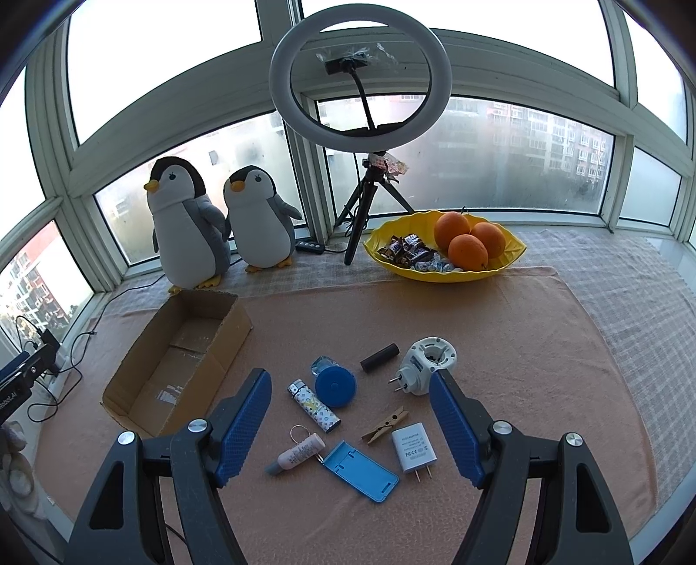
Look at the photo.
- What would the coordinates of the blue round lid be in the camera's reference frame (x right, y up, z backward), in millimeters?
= (-17, -99, -310)
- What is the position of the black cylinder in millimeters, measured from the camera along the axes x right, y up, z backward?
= (53, -65, -344)
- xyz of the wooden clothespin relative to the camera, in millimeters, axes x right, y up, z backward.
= (43, -136, -274)
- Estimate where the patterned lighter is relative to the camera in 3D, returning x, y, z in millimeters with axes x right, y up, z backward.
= (-37, -129, -298)
